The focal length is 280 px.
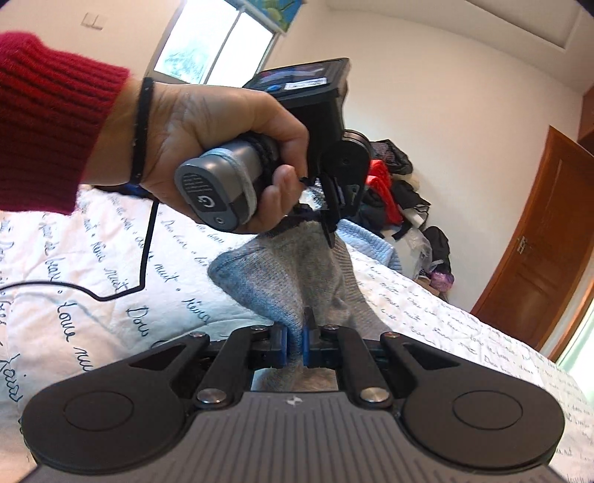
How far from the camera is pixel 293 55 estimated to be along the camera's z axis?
2.525 metres

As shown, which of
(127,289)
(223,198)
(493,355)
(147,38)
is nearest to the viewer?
(223,198)

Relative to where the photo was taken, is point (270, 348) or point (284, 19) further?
point (284, 19)

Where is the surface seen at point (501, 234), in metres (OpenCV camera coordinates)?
(1.807, -0.108, 1.935)

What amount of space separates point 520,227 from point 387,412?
8.604 ft

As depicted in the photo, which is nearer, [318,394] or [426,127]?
[318,394]

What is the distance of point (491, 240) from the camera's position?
78.15 inches

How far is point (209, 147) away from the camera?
0.139m

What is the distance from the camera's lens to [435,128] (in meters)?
2.130

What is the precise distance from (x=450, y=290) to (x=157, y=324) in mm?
2495

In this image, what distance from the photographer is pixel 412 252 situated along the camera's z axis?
73.95 inches

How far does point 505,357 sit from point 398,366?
583 mm

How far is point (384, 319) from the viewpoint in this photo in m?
0.407

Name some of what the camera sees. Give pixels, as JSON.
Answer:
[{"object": "grey knitted sock", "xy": [293, 275]}, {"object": "red ribbed sleeve", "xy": [48, 119]}]

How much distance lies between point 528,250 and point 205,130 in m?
2.658

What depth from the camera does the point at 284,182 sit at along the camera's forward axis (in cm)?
16.2

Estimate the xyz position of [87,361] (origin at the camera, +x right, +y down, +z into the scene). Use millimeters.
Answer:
(-148, 82, 146)

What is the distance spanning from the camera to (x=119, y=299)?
225mm
